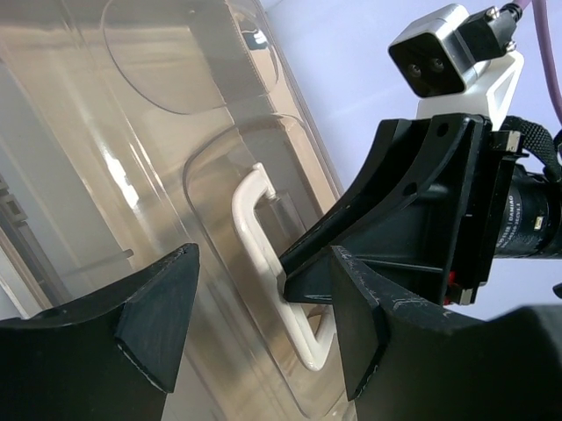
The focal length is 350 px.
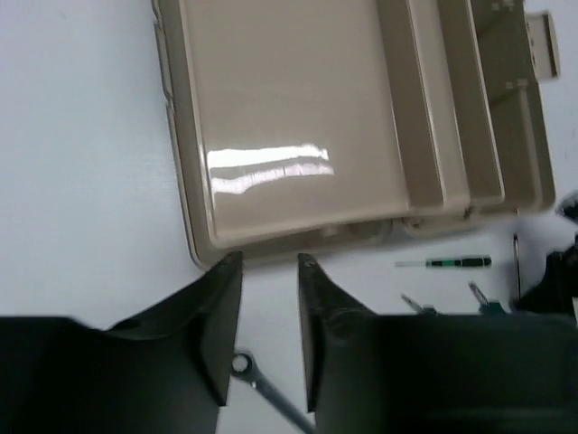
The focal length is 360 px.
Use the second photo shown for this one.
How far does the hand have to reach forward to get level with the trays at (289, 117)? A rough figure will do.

15 centimeters

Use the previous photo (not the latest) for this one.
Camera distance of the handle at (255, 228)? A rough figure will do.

18 centimeters

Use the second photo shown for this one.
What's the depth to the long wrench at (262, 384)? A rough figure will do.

45 centimeters

